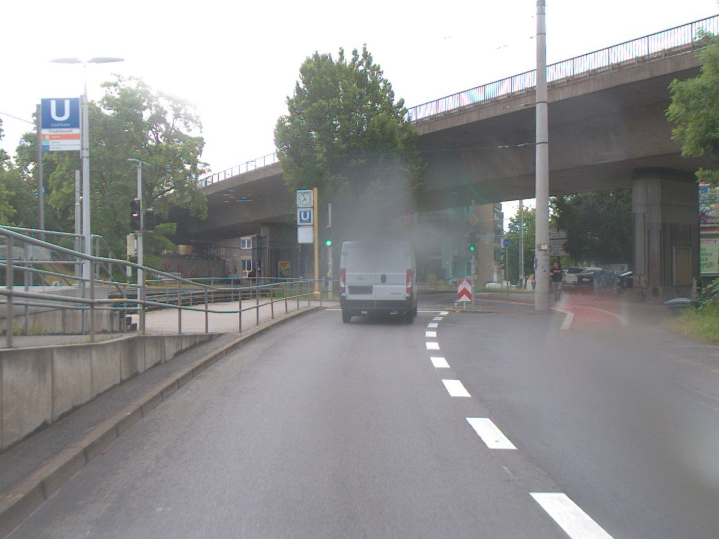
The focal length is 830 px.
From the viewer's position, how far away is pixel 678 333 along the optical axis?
1817cm

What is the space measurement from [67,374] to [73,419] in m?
0.38

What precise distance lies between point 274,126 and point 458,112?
11.2 m

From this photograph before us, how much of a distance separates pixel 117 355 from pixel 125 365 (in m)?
0.34

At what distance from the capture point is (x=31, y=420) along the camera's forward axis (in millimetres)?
6523

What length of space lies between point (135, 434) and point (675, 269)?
40003 mm

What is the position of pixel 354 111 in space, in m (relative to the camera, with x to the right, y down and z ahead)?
(-0.22, -7.32, 40.74)

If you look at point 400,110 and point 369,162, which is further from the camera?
point 400,110

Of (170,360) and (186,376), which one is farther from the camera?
(170,360)

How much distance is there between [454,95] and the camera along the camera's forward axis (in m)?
45.5

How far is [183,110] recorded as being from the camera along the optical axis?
7064 cm

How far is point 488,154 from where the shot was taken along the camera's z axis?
48896 millimetres

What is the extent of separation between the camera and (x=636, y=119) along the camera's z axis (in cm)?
3990

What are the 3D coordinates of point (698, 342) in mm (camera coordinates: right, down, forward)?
(6393, 1323, 15946)

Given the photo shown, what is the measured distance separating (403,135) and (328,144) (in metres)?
10.5

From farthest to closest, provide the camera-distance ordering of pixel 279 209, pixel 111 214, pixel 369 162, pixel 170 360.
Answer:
pixel 279 209 → pixel 111 214 → pixel 369 162 → pixel 170 360

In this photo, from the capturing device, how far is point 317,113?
38.4 meters

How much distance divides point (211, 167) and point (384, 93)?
2686cm

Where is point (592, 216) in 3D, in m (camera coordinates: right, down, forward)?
(17.23, -3.77, 62.41)

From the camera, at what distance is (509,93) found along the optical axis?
4240 centimetres

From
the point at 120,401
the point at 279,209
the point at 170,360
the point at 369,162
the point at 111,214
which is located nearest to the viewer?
the point at 120,401

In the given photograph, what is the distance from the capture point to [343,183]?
38.4 m
